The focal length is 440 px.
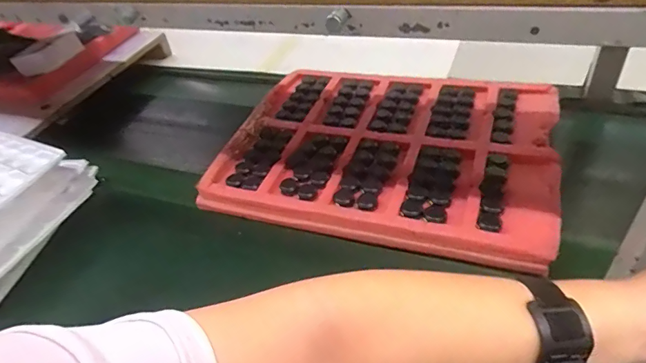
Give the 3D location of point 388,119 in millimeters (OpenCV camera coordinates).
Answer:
(113, -108, 766)

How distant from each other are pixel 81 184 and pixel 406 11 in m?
0.590

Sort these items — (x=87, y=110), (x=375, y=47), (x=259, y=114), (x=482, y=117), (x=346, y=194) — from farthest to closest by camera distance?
1. (x=375, y=47)
2. (x=87, y=110)
3. (x=259, y=114)
4. (x=482, y=117)
5. (x=346, y=194)

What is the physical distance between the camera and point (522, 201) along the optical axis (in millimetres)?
588

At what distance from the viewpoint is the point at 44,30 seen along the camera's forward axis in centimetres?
102.3

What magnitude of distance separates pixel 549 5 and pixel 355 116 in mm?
484

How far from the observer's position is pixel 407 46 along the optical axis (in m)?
1.253

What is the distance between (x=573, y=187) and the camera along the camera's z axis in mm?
779

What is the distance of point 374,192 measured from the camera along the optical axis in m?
0.641

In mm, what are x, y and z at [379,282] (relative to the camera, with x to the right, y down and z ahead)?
(38, 69, 304)

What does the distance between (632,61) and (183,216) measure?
76.0 centimetres

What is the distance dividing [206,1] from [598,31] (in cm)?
35.7

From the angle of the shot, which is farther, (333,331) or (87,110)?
(87,110)

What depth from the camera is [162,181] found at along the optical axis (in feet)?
2.712

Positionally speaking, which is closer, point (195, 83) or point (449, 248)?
point (449, 248)

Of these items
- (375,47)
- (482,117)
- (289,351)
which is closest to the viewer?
(289,351)

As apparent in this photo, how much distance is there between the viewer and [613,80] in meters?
0.742

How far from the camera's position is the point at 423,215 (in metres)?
0.595

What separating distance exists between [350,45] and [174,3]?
0.770 metres

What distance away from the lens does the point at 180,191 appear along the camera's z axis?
0.806m

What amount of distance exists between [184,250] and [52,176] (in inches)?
9.15

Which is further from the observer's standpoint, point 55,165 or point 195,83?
point 195,83

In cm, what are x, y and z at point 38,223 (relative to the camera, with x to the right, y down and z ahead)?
(-41.2, 6.1, 63.5)
